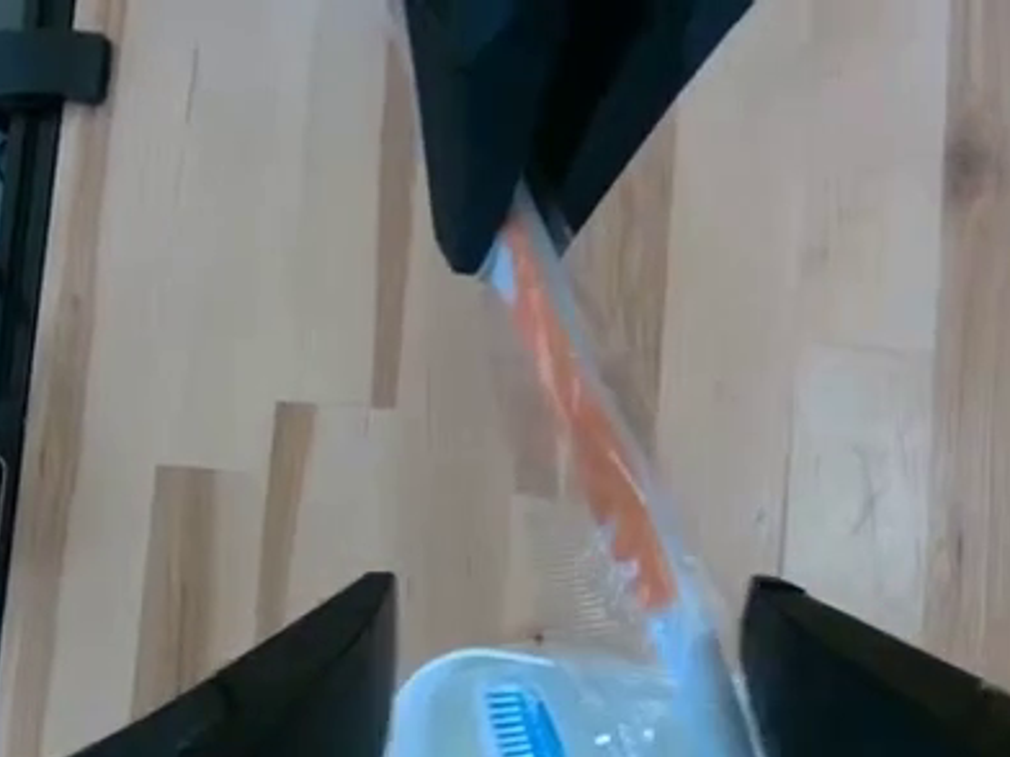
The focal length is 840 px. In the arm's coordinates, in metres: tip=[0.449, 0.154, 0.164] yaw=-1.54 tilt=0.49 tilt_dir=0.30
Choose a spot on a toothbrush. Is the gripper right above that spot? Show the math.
Toothbrush: at (524, 737)
Going straight down, the gripper lands at: (598, 583)
Offset right in the image: about -0.019 m
Offset up in the image: about -0.040 m
Image right, in the arm's axes = (cos(yaw), sin(yaw)) = (cos(-1.54), sin(-1.54)) = (0.031, -1.000)
Image up, in the arm's axes = (-sin(yaw), cos(yaw)) = (1.000, 0.031)
Move = offset right * image right + offset up * image up = -0.019 * (0.031, -1.000) + (-0.040) * (1.000, 0.031) = (-0.041, 0.018) m
Target = tip + move = (0.449, 0.154) + (-0.041, 0.018) = (0.408, 0.172) m
Distance to move = sqrt((-0.041)^2 + 0.018^2) = 0.045 m
Lined up (within 0.02 m)? 0.045 >= 0.02, so no
